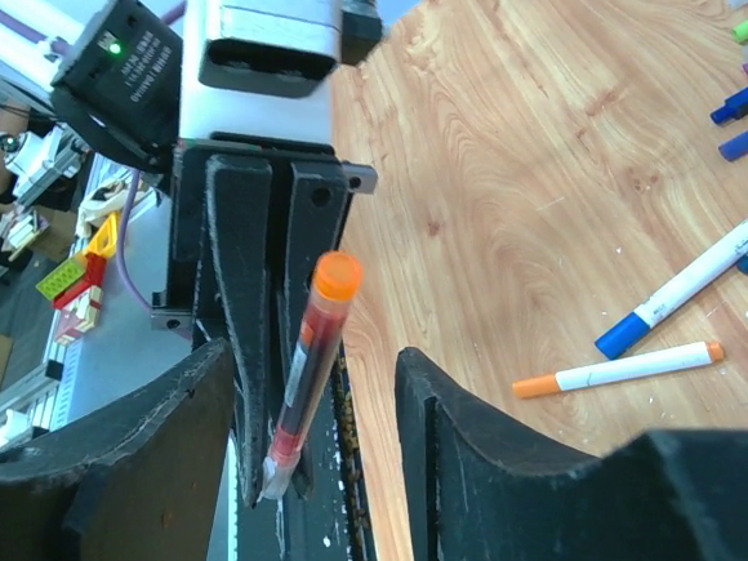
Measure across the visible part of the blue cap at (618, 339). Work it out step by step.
Physical size ≈ 3.1 cm
Edges: (602, 352), (643, 320)
Apparent size = √((643 - 602)² + (352 - 320)²) = 52 px
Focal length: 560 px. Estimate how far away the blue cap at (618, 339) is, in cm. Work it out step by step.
Distance = focal length · physical size / apparent size = 560 · 3.1 / 52 = 33.4 cm
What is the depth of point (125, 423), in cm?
8.8
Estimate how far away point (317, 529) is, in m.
0.436
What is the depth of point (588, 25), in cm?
48.9
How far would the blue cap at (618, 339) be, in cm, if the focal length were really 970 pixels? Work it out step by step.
Distance = focal length · physical size / apparent size = 970 · 3.1 / 52 = 57.8 cm
